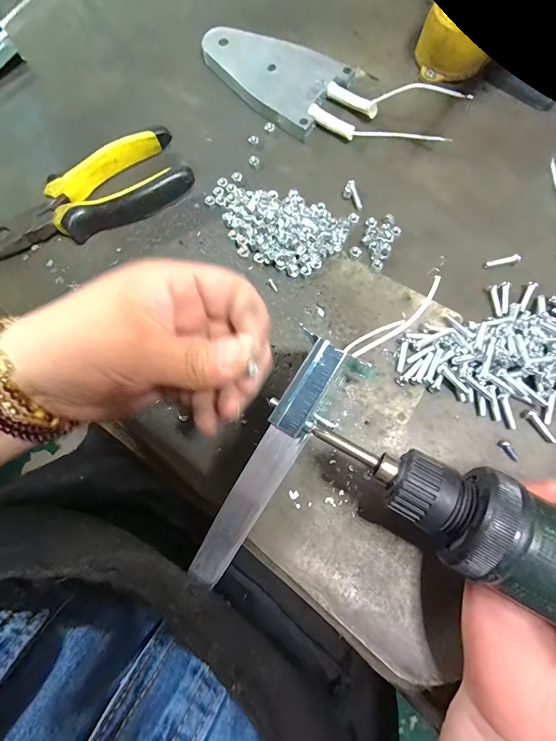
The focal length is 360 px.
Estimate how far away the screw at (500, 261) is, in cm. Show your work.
Opposite edges: (483, 267), (521, 257)
True size ≈ 2.9 cm
Apparent size = √((521 - 483)² + (267 - 257)²) = 39 px
Distance = focal length · true size / apparent size = 360 · 2.9 / 39 = 26.8 cm
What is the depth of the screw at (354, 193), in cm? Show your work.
Opposite edges: (350, 180), (359, 211)
True size ≈ 2.5 cm
Apparent size = √((359 - 350)² + (211 - 180)²) = 32 px
Distance = focal length · true size / apparent size = 360 · 2.5 / 32 = 28.1 cm
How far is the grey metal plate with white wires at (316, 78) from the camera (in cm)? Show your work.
Opposite edges: (212, 71), (451, 140)
True size ≈ 20.3 cm
Apparent size = √((451 - 212)² + (140 - 71)²) = 249 px
Distance = focal length · true size / apparent size = 360 · 20.3 / 249 = 29.3 cm
